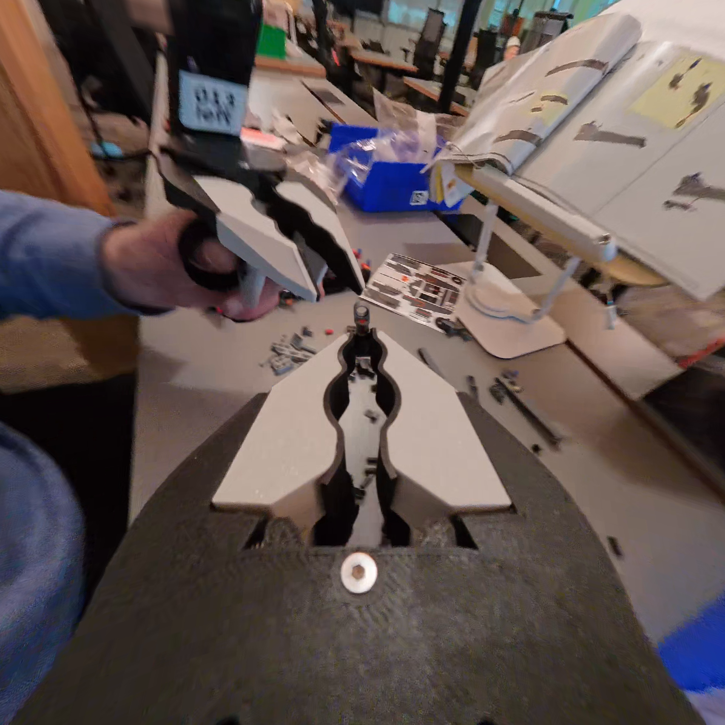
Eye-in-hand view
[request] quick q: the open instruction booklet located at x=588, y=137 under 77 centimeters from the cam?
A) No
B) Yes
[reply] B)
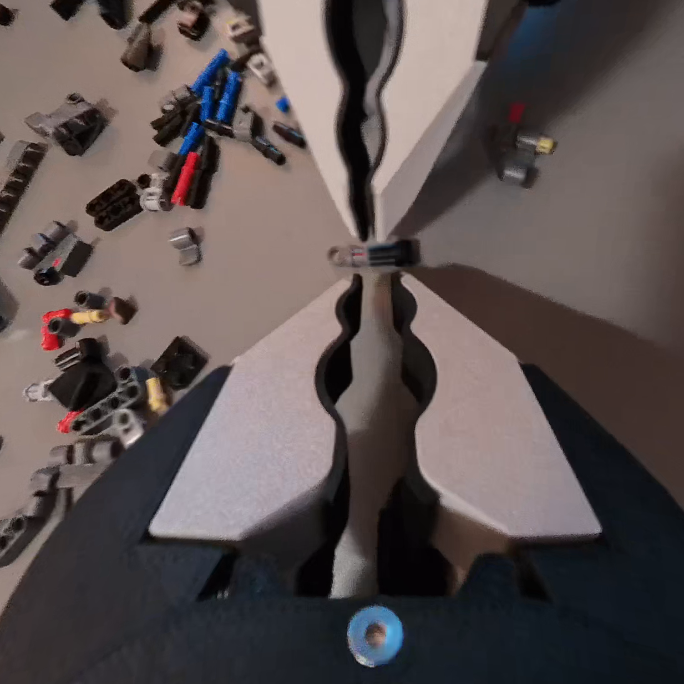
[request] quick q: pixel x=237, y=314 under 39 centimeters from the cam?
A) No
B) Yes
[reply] B)
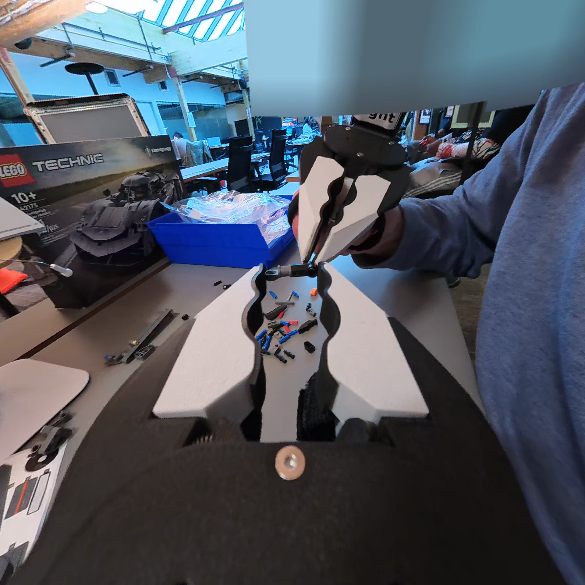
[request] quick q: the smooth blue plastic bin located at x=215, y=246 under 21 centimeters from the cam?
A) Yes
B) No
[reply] B)
